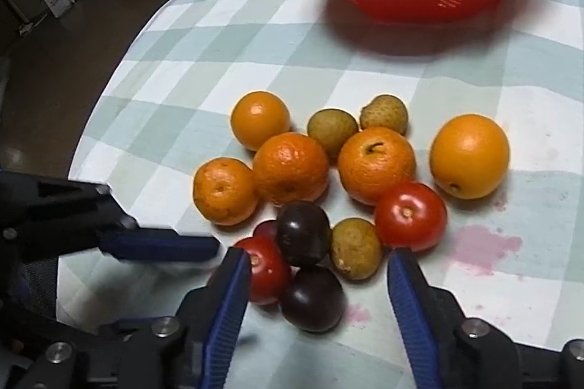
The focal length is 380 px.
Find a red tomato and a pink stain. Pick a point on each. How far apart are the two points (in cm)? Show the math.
Red tomato: at (412, 213), depth ≈ 14.5 cm
Pink stain: at (480, 249), depth ≈ 15.4 cm
Gap in the image plane ≈ 4.0 cm
Depth gap = 15.4 − 14.5 = 0.9 cm
Straight-line distance = √(gap in the image plane² + depth gap²) = √(4.0² + 0.9²) = 4.1 cm
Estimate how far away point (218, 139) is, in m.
0.255
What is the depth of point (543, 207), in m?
0.152
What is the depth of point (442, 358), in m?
0.068
